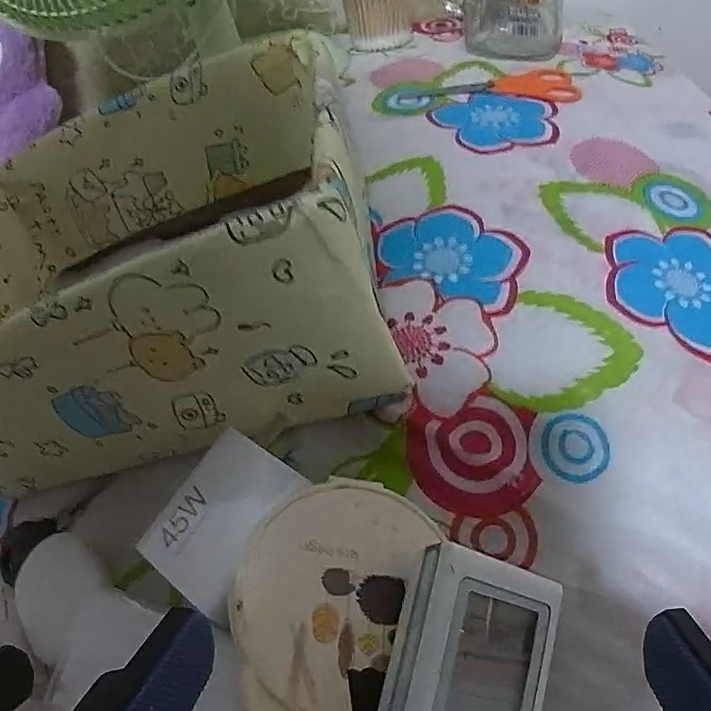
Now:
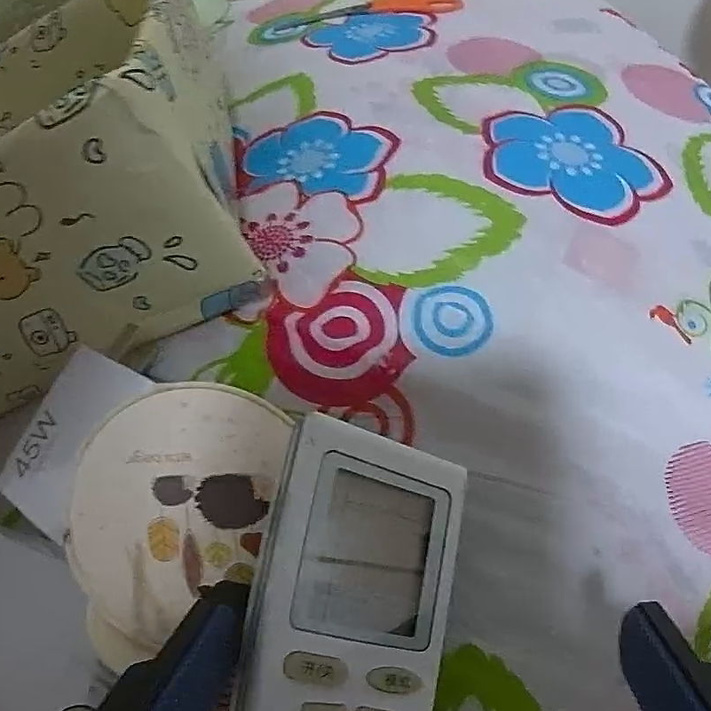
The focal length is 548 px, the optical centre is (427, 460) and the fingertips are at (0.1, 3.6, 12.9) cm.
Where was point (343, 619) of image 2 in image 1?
out of view
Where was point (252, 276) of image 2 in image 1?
[403, 389]
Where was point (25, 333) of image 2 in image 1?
[176, 409]
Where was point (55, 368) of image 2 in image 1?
[198, 443]
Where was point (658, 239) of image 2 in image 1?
out of view
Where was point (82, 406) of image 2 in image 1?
[232, 488]
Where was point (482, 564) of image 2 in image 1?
[578, 668]
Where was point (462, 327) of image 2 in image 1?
[583, 456]
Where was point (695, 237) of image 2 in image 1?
out of view
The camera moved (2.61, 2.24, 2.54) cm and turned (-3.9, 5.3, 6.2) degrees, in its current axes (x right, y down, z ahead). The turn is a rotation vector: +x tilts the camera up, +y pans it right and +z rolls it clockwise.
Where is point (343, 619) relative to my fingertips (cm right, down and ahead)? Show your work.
Match in image 1: out of view, so can't triangulate
Estimated depth ≈ 11.2 cm
Right of the camera ≈ -1.8 cm
Down from the camera ≈ 3.4 cm
Offset = (right, down, depth) - fingertips = (-1.8, 3.4, 11.2) - (0.1, 3.6, 12.9) = (-1.9, -0.2, -1.7) cm
If I closed now, would that point be between the fingertips? yes
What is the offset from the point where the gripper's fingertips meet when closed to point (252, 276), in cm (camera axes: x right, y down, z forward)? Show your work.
Match in image 1: (403, 389)
Lens distortion: too large to triangulate
Estimated depth ≈ 16.1 cm
Right of the camera ≈ -5.6 cm
Down from the camera ≈ -5.9 cm
Offset = (right, down, depth) - fingertips = (-5.6, -5.9, 16.1) - (0.1, 3.6, 12.9) = (-5.7, -9.5, 3.2) cm
If I closed now, would that point be between the fingertips? no
